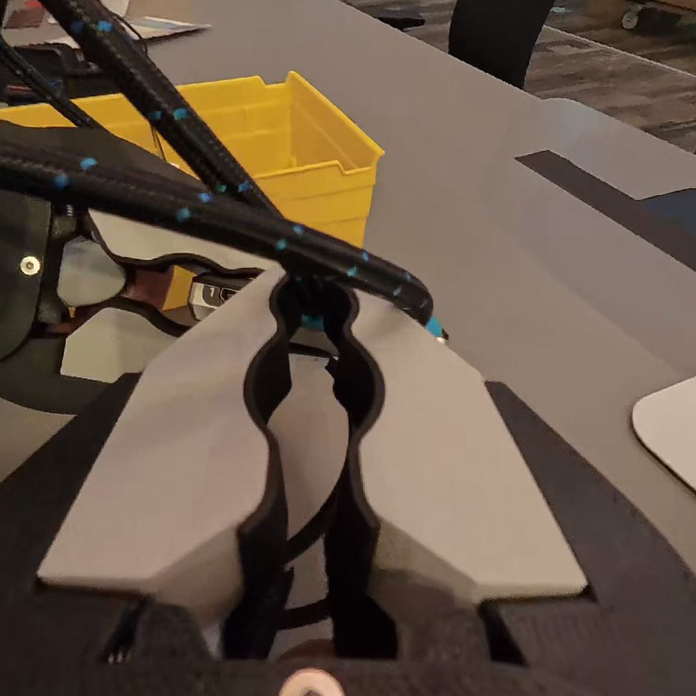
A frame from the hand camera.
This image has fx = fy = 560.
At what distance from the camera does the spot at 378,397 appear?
0.091 m, roughly.
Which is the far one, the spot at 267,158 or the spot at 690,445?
The spot at 267,158, I'd say.
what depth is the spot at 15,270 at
0.171 m, roughly.
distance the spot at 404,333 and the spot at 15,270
The distance is about 0.136 m.
